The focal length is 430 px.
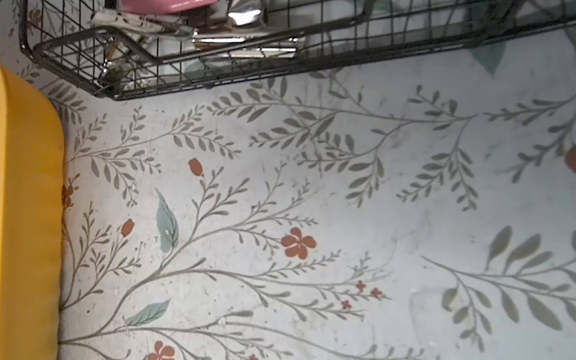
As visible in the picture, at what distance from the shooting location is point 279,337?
0.687ft

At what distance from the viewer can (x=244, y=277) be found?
21.5 cm

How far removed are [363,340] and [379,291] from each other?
0.071 ft

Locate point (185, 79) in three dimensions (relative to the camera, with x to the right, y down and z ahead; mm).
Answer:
(-57, -51, 230)

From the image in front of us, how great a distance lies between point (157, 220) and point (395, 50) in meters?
0.137

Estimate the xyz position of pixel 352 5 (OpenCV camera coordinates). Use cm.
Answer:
(2.6, -7.5, 22.3)

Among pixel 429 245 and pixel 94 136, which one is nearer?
pixel 429 245

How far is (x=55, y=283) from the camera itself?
0.212 metres

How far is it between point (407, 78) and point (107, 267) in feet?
0.578

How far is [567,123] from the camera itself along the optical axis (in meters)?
0.207

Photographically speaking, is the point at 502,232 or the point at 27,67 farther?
the point at 27,67

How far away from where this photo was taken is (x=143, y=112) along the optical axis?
0.771ft

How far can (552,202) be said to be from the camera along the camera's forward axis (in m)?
0.204

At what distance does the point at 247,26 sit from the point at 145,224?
10.9 cm

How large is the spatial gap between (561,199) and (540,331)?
0.160ft

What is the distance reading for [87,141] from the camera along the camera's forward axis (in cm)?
23.8

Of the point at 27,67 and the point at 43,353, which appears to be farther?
the point at 27,67

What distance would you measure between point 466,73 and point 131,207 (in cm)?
16.9

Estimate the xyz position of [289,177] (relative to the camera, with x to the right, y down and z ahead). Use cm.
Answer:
(-0.2, -0.1, 21.9)

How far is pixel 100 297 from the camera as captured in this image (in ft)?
0.734

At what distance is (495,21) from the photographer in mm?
194
